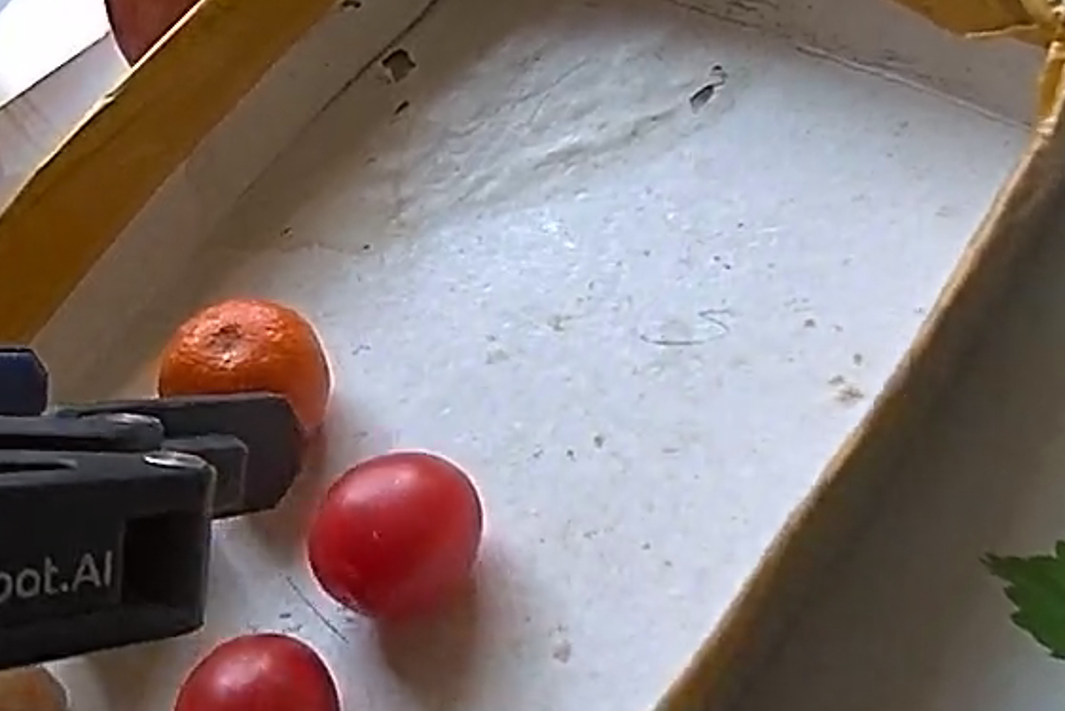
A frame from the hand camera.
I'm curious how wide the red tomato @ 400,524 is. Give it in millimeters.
30 millimeters
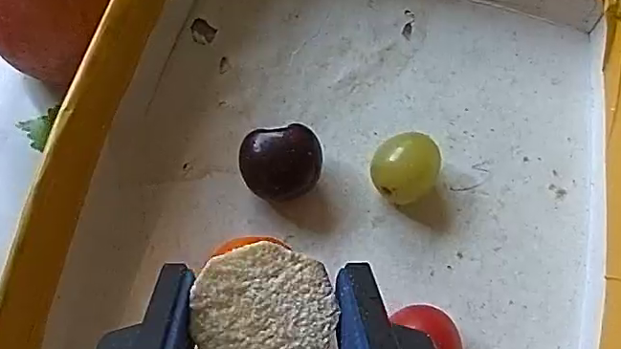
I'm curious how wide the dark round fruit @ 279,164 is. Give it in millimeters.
28 millimeters
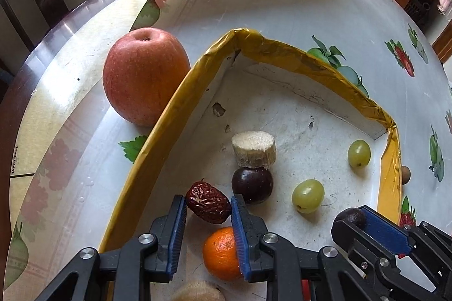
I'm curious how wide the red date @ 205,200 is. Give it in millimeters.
21 millimeters
